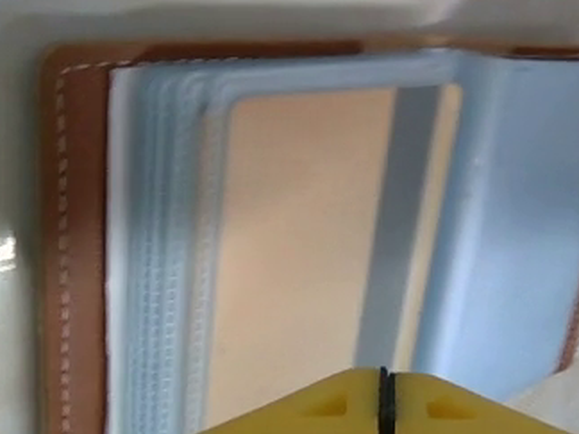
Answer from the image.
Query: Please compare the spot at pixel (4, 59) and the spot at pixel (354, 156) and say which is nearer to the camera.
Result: The spot at pixel (4, 59)
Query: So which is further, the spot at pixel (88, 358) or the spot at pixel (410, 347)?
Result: The spot at pixel (410, 347)
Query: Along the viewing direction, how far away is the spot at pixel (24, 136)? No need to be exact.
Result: 10 cm
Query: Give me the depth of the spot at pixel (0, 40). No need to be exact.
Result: 10 cm
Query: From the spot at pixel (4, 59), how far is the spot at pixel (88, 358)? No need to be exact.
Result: 5 cm
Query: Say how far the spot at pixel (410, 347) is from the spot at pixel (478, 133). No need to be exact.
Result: 5 cm
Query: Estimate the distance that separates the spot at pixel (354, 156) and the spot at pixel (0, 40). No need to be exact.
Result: 6 cm
